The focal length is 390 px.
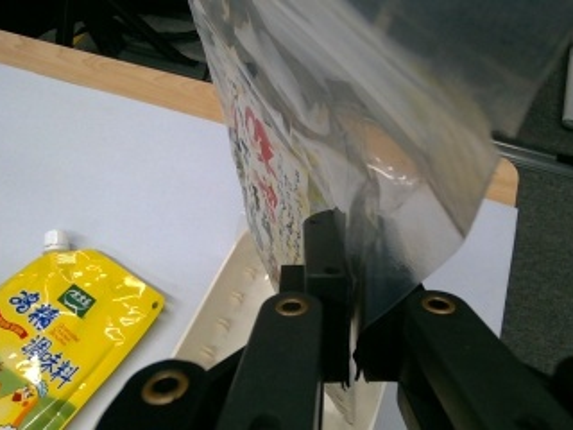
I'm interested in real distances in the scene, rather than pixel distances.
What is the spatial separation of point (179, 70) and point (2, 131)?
46.92 inches

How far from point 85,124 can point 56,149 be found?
4.5cm

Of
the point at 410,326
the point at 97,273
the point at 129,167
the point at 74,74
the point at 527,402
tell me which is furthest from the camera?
the point at 74,74

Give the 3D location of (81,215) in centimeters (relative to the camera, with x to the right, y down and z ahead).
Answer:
(-21.2, 0.1, 41.5)

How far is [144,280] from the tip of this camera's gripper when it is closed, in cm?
30.5

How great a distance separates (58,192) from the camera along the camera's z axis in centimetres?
43.3

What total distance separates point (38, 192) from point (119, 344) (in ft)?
0.695

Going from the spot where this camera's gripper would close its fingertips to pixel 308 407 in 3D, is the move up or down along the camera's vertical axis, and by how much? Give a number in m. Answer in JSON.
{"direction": "down", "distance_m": 0.018}

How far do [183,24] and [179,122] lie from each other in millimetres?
1483

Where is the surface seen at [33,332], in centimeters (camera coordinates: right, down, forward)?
(-21.7, 10.1, 34.5)

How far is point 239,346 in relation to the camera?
33.3 cm

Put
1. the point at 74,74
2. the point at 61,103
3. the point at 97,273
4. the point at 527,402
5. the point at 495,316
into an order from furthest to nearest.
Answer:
the point at 74,74
the point at 61,103
the point at 97,273
the point at 495,316
the point at 527,402

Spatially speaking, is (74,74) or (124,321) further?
(74,74)

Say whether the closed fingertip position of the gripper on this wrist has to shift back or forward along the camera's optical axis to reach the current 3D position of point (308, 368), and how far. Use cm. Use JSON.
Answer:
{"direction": "back", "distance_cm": 5.6}

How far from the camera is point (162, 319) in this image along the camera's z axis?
1.154 ft

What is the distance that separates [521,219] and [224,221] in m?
1.035

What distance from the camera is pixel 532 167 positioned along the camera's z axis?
1198 mm

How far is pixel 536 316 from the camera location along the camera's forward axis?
0.958 m

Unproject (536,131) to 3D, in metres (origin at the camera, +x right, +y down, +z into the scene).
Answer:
(0.855, -0.285, 1.276)

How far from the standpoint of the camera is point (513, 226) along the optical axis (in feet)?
1.222

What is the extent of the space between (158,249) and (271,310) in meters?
0.341

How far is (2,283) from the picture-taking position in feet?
1.219

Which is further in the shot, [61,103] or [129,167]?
[61,103]

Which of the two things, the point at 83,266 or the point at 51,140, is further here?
the point at 51,140

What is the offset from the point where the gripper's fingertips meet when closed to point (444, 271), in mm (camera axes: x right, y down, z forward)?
(133, 46, 243)

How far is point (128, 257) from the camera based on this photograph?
1.269 ft

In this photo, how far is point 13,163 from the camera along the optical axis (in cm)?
45.9
